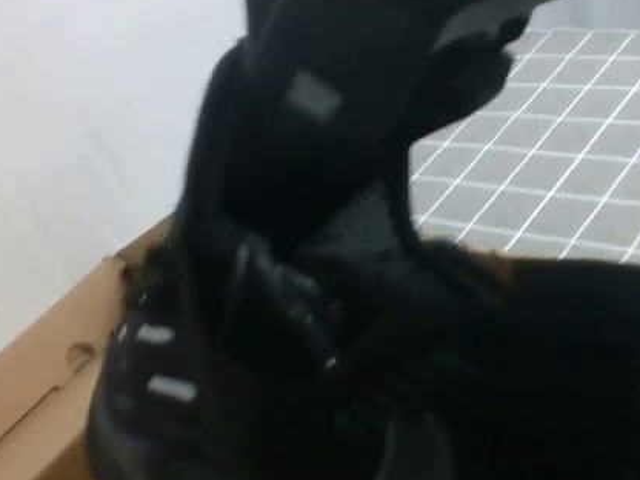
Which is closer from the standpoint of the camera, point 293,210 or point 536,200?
point 293,210

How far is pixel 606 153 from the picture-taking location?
0.69 m

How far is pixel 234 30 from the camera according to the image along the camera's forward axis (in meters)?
0.71

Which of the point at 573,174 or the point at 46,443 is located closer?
the point at 46,443

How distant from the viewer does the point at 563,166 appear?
0.70m

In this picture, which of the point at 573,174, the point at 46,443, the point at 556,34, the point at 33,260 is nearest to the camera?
the point at 46,443

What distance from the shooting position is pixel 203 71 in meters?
0.69

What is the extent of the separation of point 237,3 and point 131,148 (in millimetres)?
142

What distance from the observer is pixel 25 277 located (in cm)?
60.5

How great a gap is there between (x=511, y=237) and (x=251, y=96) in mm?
486

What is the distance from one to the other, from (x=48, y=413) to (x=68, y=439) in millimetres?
132

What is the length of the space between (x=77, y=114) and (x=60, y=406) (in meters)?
0.20

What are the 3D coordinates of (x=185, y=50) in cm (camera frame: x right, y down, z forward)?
(-9.6, -13.5, 67.8)

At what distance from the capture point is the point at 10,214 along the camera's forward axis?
0.59 meters

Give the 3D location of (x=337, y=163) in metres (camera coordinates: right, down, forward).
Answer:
(0.004, -0.016, 0.196)

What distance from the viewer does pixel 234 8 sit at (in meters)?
0.71

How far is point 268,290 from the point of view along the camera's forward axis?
0.709ft

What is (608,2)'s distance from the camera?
3.625ft

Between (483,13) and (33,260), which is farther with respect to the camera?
(33,260)

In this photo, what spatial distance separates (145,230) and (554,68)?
0.39 metres

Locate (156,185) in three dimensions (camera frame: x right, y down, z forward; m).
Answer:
(-0.117, -0.039, 0.674)

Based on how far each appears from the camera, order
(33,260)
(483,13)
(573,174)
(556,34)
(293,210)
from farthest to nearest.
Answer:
(556,34), (573,174), (33,260), (293,210), (483,13)
